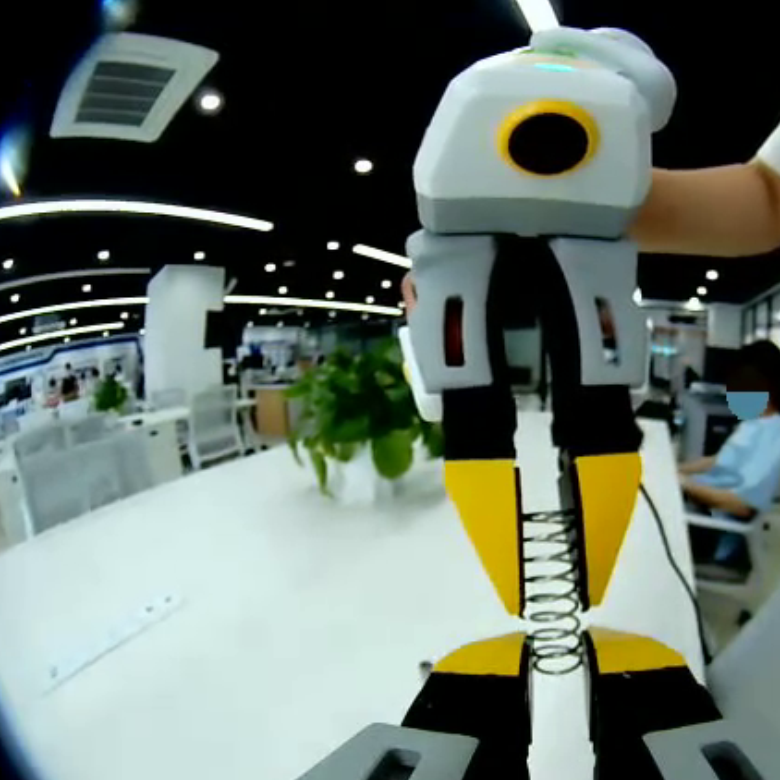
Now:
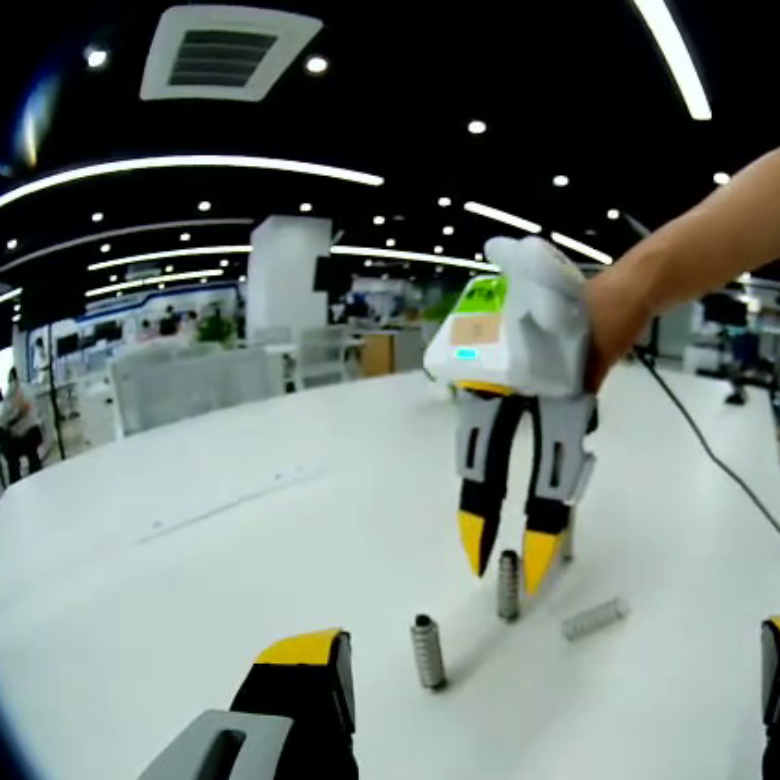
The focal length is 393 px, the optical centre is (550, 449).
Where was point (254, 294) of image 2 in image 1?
[150, 351]
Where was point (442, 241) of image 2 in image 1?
[333, 286]
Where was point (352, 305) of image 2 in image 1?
[248, 357]
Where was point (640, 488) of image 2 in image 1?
hidden
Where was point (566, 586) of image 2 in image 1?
hidden
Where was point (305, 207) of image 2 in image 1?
[199, 256]
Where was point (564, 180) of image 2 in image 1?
hidden
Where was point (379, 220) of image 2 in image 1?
[271, 267]
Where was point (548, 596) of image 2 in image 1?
hidden
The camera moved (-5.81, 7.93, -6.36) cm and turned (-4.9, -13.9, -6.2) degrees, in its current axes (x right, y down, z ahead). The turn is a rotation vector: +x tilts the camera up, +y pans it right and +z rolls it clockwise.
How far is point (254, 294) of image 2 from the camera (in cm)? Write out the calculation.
Match in image 1: (150, 351)
Lens distortion: too large to triangulate
Estimated depth ≈ 400.6 cm
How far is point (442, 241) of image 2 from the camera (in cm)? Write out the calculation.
Match in image 1: (333, 286)
Lens distortion: too large to triangulate
Estimated depth ≈ 540.9 cm
